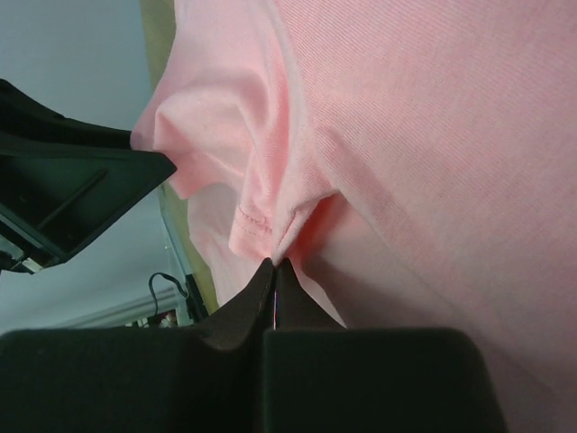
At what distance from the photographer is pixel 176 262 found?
578 millimetres

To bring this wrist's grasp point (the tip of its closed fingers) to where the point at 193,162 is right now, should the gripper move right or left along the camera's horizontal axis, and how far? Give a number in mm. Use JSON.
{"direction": "left", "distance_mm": 48}

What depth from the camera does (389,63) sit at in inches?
3.12

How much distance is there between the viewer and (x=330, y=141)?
97 millimetres

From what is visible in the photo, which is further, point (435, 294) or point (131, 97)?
point (131, 97)

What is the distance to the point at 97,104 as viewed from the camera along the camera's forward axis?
45.6cm

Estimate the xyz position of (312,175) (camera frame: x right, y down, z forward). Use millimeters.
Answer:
(6, -13, 104)

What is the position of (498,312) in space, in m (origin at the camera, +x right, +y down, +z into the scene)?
(0.041, 0.018, 0.070)

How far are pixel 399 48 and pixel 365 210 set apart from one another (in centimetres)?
3.8

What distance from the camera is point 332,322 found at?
3.22 inches

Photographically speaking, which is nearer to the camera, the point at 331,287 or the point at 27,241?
the point at 331,287

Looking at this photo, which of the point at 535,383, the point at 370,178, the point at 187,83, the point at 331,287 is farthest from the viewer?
the point at 187,83

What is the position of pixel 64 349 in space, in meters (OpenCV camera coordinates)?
(-0.021, 0.012, 0.033)

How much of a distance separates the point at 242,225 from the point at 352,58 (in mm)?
89

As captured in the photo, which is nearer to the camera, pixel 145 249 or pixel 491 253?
pixel 491 253

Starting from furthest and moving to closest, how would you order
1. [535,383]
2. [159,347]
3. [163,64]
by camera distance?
1. [163,64]
2. [535,383]
3. [159,347]

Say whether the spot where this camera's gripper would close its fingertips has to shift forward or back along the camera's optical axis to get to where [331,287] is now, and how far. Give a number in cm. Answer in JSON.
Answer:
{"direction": "back", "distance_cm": 2.0}

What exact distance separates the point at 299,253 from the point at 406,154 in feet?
0.237

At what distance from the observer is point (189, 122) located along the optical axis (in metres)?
0.173

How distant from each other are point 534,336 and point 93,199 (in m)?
0.195

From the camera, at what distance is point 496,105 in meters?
0.061

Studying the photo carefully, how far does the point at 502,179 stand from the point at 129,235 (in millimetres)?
686

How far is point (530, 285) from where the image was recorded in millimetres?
63

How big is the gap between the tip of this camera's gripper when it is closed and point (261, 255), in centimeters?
1.4

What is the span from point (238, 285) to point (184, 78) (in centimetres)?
14.0

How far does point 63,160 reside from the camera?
178mm

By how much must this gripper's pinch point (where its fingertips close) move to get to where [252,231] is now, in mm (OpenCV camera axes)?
(-11, -14, 6)
